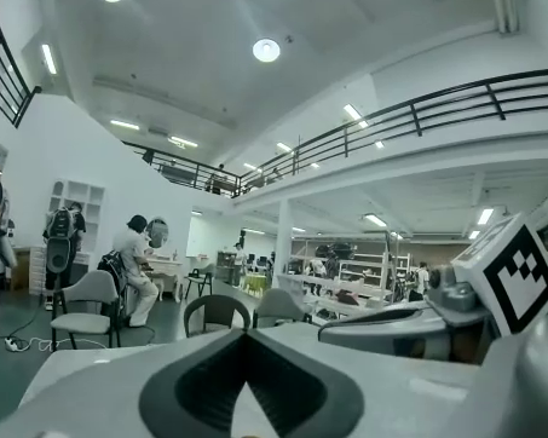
Which object has the greater depth, the spot at pixel x=344, y=182 or the spot at pixel x=133, y=220?
My answer is the spot at pixel x=344, y=182.

please estimate depth for the spot at pixel x=110, y=161
Roughly 7.8 ft.

Could you work out the distance between the spot at pixel x=133, y=220 and the spot at pixel x=385, y=132?
I get 13.2 ft.

